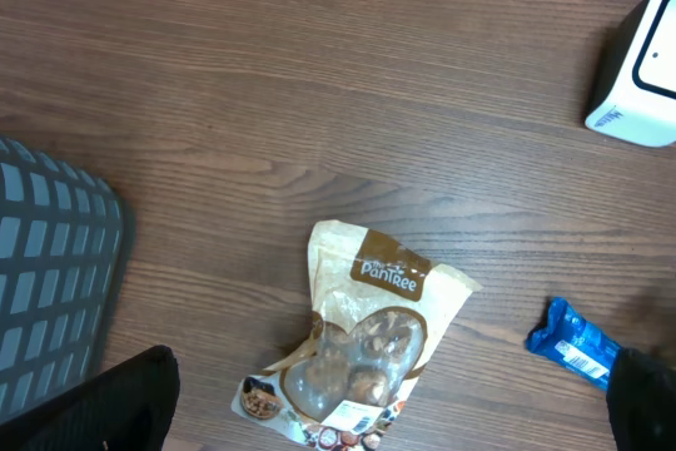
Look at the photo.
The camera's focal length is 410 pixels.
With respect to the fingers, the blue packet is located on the right.
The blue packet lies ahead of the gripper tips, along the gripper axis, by 22.2 centimetres.
